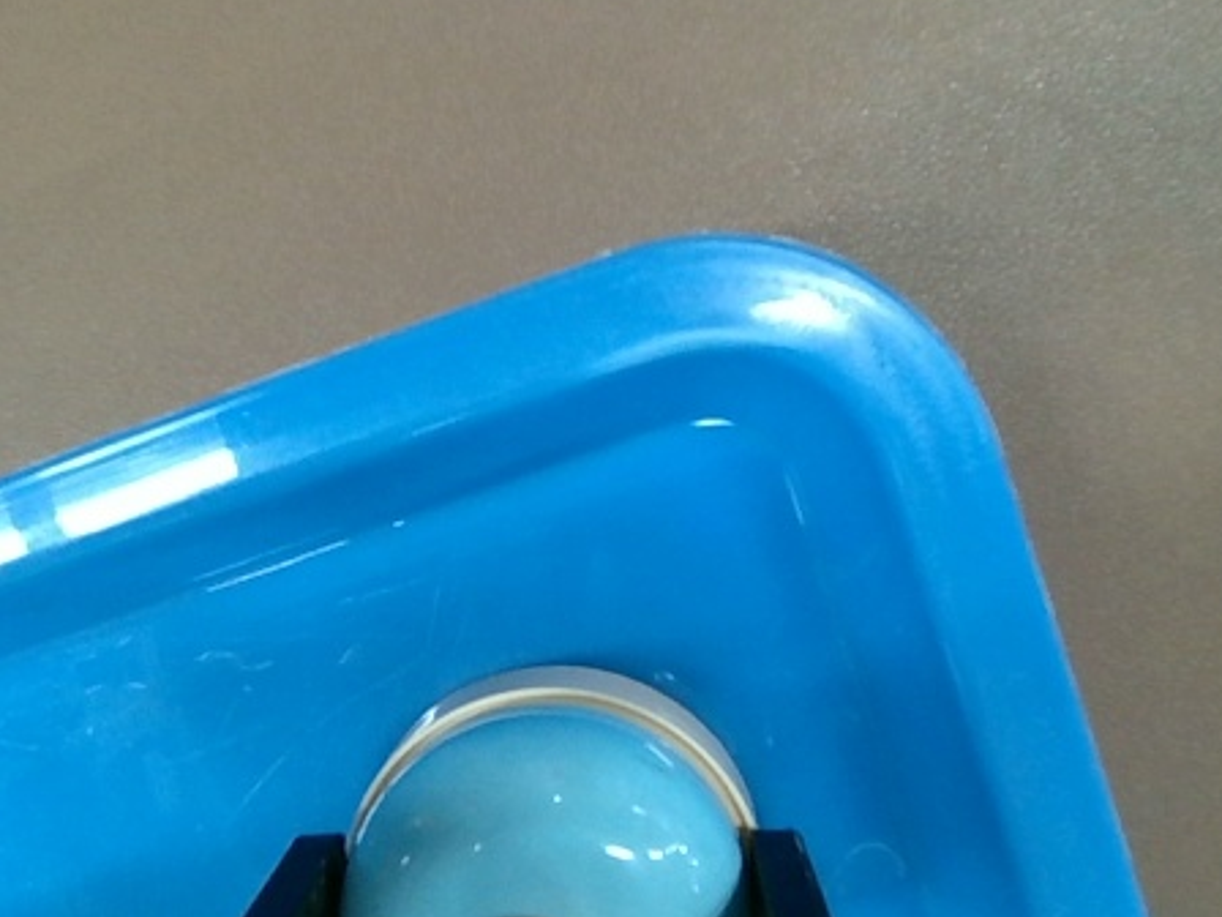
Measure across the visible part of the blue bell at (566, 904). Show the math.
Actual size ≈ 5.3 cm
Edge pixels: (345, 901), (746, 908)
Size in pixels = √((746 − 345)² + (908 − 901)²) = 401 px
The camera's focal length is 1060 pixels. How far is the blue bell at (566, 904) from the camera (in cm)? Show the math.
Distance = focal length × actual size ÷ size in pixels = 1060 × 5.3 ÷ 401 = 14.0 cm
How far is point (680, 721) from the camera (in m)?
0.155
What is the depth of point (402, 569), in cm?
16.8
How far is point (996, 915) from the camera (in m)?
0.150
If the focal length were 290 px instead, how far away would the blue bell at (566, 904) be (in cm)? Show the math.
Distance = focal length × actual size ÷ size in pixels = 290 × 5.3 ÷ 401 = 3.8 cm
